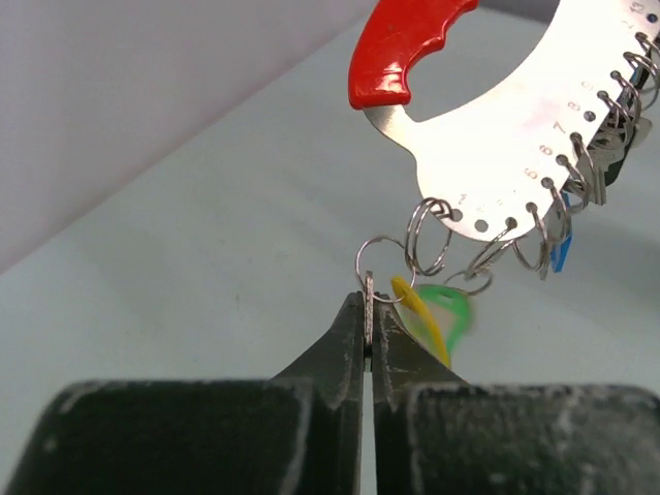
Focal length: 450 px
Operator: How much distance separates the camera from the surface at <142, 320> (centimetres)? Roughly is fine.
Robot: 49 centimeters
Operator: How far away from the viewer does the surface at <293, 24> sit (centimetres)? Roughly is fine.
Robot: 69 centimeters
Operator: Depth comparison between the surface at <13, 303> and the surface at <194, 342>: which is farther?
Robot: The surface at <13, 303>
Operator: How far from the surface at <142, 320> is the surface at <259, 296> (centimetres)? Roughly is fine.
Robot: 13 centimeters
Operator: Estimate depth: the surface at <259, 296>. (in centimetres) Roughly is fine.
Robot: 47 centimeters
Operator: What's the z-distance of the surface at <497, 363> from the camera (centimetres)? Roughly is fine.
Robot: 37 centimeters
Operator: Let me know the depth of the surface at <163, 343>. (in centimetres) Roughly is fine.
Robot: 47 centimeters
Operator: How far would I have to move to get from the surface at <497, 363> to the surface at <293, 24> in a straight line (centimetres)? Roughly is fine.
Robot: 58 centimeters
